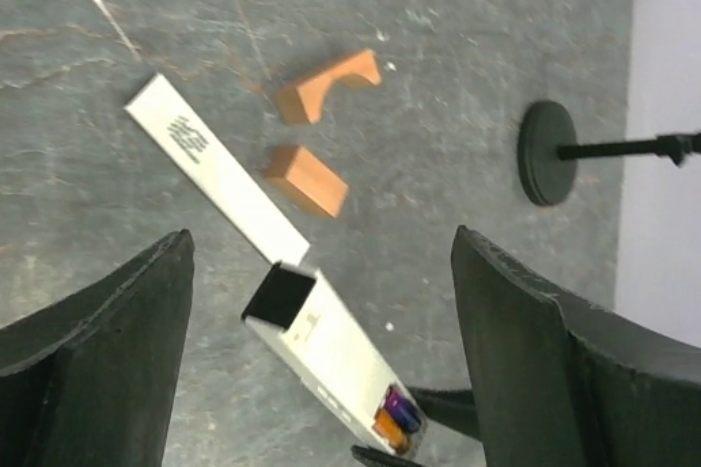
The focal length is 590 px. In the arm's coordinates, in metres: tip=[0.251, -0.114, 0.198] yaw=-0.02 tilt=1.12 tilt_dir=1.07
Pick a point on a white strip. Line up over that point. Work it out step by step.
White strip: at (156, 109)
Spot straight below the gripper: (61, 225)
Gap right in the picture ≈ 0.048 m
Gap up in the picture ≈ 0.063 m
Picture right, in the arm's axes = (cos(yaw), sin(yaw)) = (cos(-0.02), sin(-0.02)) = (1.000, -0.020)
Picture up, in the arm's axes = (-sin(yaw), cos(yaw)) = (0.020, 1.000)
Move = gap right × picture right + gap up × picture up = 0.048 × (1.000, -0.020) + 0.063 × (0.020, 1.000) = (0.049, 0.062) m
Target = tip + move = (0.251, -0.114) + (0.049, 0.062) = (0.300, -0.052) m
Length of the move = √(0.049² + 0.062²) = 0.079 m
Lined up already (within 0.02 m)? 0.079 ≥ 0.02, so no
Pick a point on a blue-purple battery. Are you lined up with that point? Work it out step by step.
Blue-purple battery: at (405, 414)
Spot straight below the gripper: (61, 225)
Gap right in the picture ≈ 0.133 m
Gap up in the picture ≈ -0.096 m
Picture right, in the arm's axes = (cos(yaw), sin(yaw)) = (cos(-0.02), sin(-0.02)) = (1.000, -0.020)
Picture up, in the arm's axes = (-sin(yaw), cos(yaw)) = (0.020, 1.000)
Move = gap right × picture right + gap up × picture up = 0.133 × (1.000, -0.020) + (-0.096) × (0.020, 1.000) = (0.131, -0.099) m
Target = tip + move = (0.251, -0.114) + (0.131, -0.099) = (0.382, -0.213) m
Length of the move = √(0.131² + (-0.099)²) = 0.164 m
Lined up (within 0.02 m)? 0.164 ≥ 0.02, so no
